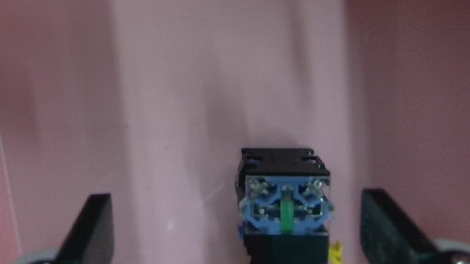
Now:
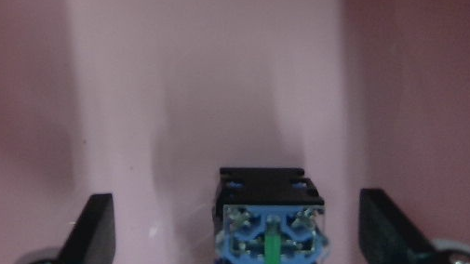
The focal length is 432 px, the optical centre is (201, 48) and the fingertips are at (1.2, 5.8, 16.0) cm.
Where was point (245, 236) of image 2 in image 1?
[263, 202]
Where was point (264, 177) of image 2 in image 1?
[279, 155]
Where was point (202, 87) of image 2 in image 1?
[226, 82]
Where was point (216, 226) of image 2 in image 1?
[239, 195]
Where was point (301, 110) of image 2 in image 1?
[311, 100]
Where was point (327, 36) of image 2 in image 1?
[332, 37]
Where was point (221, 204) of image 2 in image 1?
[243, 175]
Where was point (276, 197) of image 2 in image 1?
[290, 169]
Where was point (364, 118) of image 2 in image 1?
[366, 109]
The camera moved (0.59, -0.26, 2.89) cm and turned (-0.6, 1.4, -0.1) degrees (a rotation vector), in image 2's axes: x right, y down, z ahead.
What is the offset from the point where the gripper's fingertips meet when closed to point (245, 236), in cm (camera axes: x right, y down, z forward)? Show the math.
Same point in image 1: (263, 202)
Lens distortion: small
Without the rotation = (263, 202) rotated by (0.6, -1.4, 0.1) degrees = (252, 197)
Parallax in y = 197 − 236 = -39 px
Pixels from centre = 197 − 48 = 149 px
Depth = (focal length × move down − pixels from centre × move ahead) / parallax = (432 × (-0.26) − 149 × 2.89) / (-39) = (-112.32 − 430.61) / (-39) = -542.93 / (-39) = 13.9 cm
Right of the camera = (x − centre x) × depth / focal length = (245 − 201) × 13.9 / 432 = 1.4 cm
Down from the camera = (y − centre y) × depth / focal length = (236 − 48) × 13.9 / 432 = 6.0 cm
Offset = (right, down, depth) − fingertips = (1.4, 6.0, 13.9) − (1.2, 5.8, 16.0) = (0.2, 0.2, -2.1) cm
Between the fingers? yes
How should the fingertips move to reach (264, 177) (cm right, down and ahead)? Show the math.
Same point in image 1: (279, 155)
Lens distortion: small
Without the rotation = (279, 155) rotated by (0.6, -1.4, 0.1) degrees = (268, 150)
Parallax in y = 150 − 177 = -27 px
Pixels from centre = 150 − 48 = 102 px
Depth = (focal length × move down − pixels from centre × move ahead) / parallax = (432 × (-0.26) − 102 × 2.89) / (-27) = (-112.32 − 294.78) / (-27) = -407.1 / (-27) = 15.1 cm
Right of the camera = (x − centre x) × depth / focal length = (264 − 201) × 15.1 / 432 = 2.2 cm
Down from the camera = (y − centre y) × depth / focal length = (177 − 48) × 15.1 / 432 = 4.5 cm
Offset = (right, down, depth) − fingertips = (2.2, 4.5, 15.1) − (1.2, 5.8, 16.0) = (1.0, -1.3, -0.9) cm
Between the fingers? maybe
